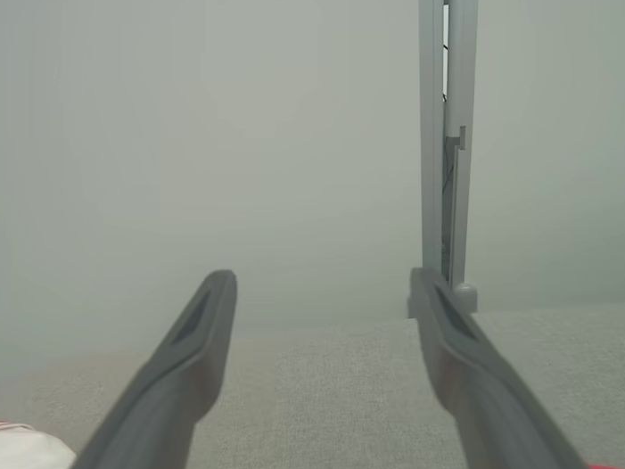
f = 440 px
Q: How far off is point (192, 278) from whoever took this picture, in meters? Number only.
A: 0.731
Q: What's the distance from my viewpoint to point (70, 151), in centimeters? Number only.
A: 65.7
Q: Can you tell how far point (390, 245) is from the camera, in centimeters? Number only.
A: 69.2
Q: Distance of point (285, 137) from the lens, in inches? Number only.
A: 24.9
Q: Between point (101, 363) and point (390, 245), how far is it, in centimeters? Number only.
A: 43.3
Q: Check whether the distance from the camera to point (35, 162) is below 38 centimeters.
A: no
